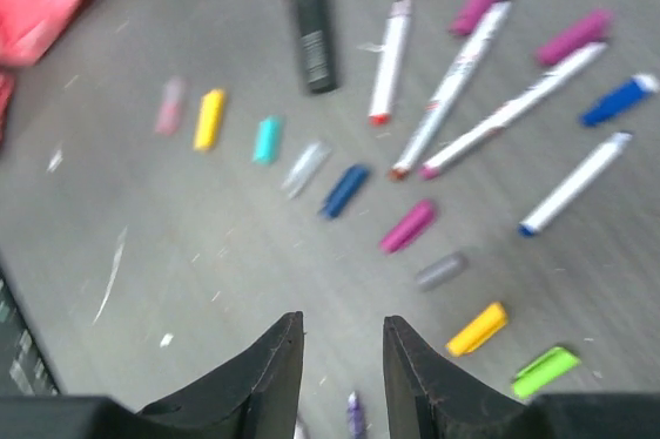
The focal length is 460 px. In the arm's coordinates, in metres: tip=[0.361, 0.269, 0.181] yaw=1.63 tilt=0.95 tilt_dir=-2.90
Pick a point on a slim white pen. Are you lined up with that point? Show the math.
Slim white pen: pixel (567, 68)
Going straight down, the gripper lands at: (406, 306)
Error right in the image ~ 0.102 m
Error up in the image ~ 0.144 m
Image right, in the arm's axes = (cos(yaw), sin(yaw)) = (cos(1.63), sin(1.63)) = (-0.059, 0.998)
Image up, in the arm's axes = (-sin(yaw), cos(yaw)) = (-0.998, -0.059)
Move = error right * image right + error up * image up = 0.102 * (-0.059, 0.998) + 0.144 * (-0.998, -0.059) = (-0.150, 0.093) m
New position = tip + move = (0.361, 0.269) + (-0.150, 0.093) = (0.211, 0.362) m
Length of the move = sqrt((-0.150)**2 + 0.093**2) = 0.176 m
Lined up (within 0.02 m)? 0.176 >= 0.02, so no
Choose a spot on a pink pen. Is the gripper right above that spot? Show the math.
Pink pen: pixel (421, 216)
Going straight down, the gripper lands at: (406, 306)
Error right in the image ~ 0.012 m
Error up in the image ~ 0.058 m
Image right, in the arm's axes = (cos(yaw), sin(yaw)) = (cos(1.63), sin(1.63)) = (-0.059, 0.998)
Image up, in the arm's axes = (-sin(yaw), cos(yaw)) = (-0.998, -0.059)
Move = error right * image right + error up * image up = 0.012 * (-0.059, 0.998) + 0.058 * (-0.998, -0.059) = (-0.059, 0.009) m
New position = tip + move = (0.361, 0.269) + (-0.059, 0.009) = (0.302, 0.278) m
Length of the move = sqrt((-0.059)**2 + 0.009**2) = 0.060 m
Lined up (within 0.02 m)? 0.060 >= 0.02, so no
